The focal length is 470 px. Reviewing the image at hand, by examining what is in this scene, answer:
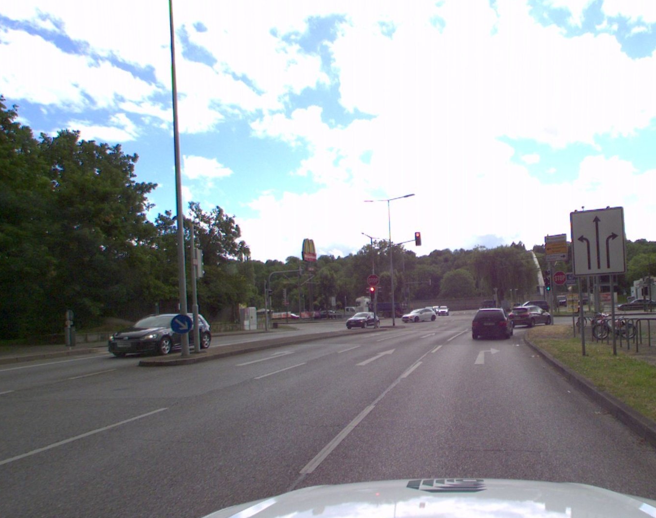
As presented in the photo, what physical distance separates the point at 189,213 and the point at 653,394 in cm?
4012

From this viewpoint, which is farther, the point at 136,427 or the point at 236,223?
the point at 236,223

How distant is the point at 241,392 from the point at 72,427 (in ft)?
8.75

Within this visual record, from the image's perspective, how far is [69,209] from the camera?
30.6 meters

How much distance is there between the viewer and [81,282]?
3251 centimetres

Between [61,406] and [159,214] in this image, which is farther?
[159,214]

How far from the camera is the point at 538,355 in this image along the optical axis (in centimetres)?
1245

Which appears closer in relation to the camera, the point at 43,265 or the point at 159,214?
the point at 43,265

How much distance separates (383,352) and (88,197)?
23.2 metres

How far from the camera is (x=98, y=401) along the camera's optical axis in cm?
915

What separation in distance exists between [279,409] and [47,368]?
10.4 m

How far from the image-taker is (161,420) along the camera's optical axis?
7.13 meters

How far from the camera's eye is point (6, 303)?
134 ft

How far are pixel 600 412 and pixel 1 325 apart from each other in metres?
45.4

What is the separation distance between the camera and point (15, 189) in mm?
32180

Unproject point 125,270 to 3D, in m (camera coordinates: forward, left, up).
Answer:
(33.48, 12.03, -0.91)

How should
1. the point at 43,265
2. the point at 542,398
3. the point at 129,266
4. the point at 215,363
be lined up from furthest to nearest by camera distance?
the point at 129,266 → the point at 43,265 → the point at 215,363 → the point at 542,398

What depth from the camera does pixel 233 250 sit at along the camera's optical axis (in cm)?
4290

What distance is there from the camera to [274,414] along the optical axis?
22.8ft

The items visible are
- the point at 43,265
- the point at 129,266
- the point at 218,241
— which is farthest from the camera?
the point at 218,241

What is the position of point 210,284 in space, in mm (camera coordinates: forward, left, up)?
(38198, 8110, -2047)

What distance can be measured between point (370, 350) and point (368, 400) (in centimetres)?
894

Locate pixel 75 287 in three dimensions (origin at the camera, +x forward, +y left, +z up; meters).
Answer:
(31.38, 13.86, -1.84)
